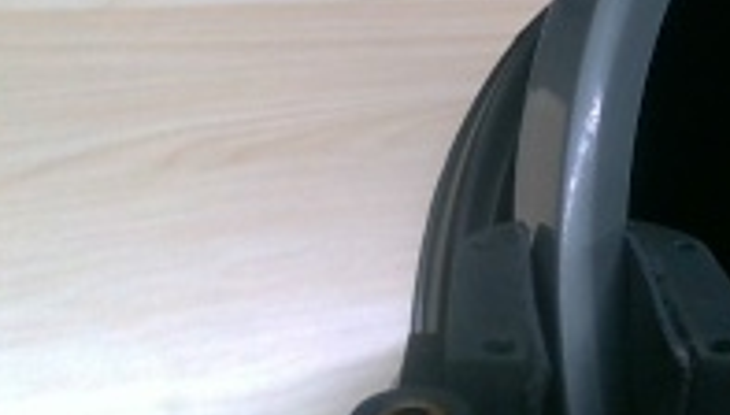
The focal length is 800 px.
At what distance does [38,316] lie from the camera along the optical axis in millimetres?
389

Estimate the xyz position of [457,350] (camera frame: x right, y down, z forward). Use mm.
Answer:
(9, 14, 78)

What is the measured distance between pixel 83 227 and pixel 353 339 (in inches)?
5.47

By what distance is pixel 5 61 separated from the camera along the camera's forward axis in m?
0.434

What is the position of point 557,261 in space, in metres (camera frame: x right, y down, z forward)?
(0.023, 0.006, 0.094)

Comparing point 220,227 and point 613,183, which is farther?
point 220,227

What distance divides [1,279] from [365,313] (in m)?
0.166

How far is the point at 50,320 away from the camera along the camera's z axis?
0.390 m

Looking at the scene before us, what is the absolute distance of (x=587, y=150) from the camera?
0.319ft

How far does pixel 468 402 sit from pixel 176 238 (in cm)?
35.0

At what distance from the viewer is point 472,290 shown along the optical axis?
0.289 feet

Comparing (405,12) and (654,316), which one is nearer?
(654,316)

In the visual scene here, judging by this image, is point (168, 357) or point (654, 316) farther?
point (168, 357)

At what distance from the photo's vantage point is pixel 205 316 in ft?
1.310

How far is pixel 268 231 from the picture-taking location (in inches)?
16.53

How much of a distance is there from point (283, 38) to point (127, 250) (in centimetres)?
14.5

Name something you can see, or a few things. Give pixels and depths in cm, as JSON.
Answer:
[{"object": "light wooden table", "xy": [42, 205], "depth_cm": 40.9}, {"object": "round dark bucket", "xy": [583, 168], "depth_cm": 9.6}]

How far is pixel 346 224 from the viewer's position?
0.427 m
